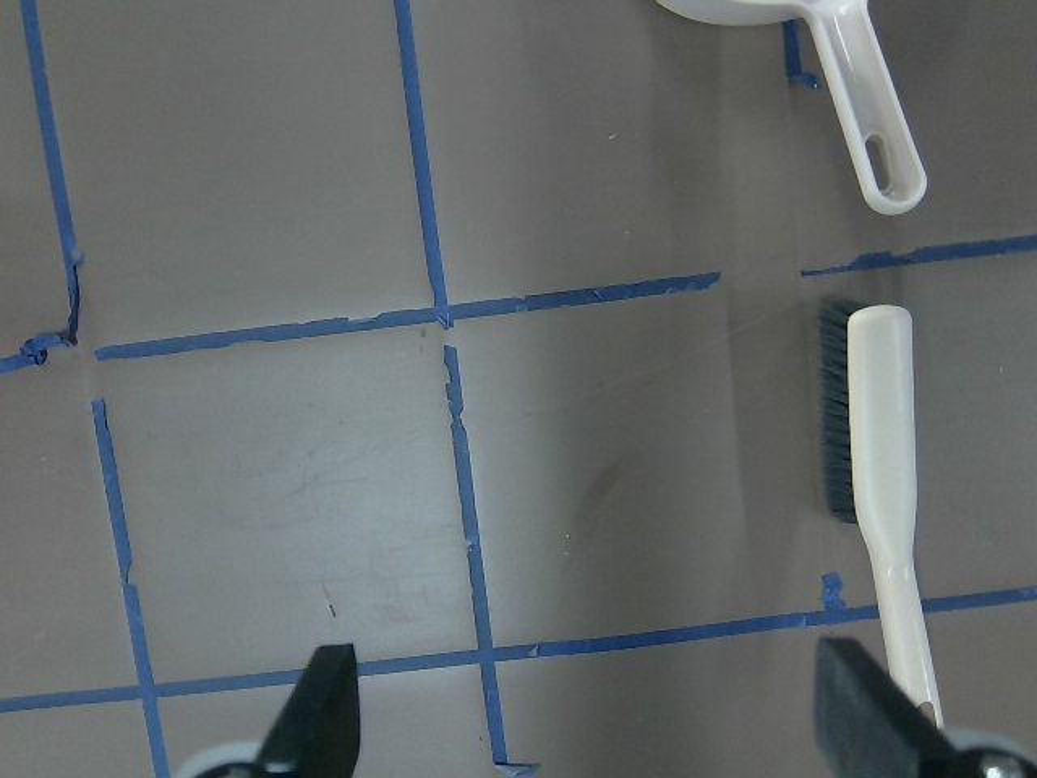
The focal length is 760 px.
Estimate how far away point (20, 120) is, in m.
0.477
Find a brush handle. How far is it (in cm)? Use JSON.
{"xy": [909, 657], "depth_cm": 44.7}
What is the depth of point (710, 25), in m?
0.466
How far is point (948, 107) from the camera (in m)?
0.473
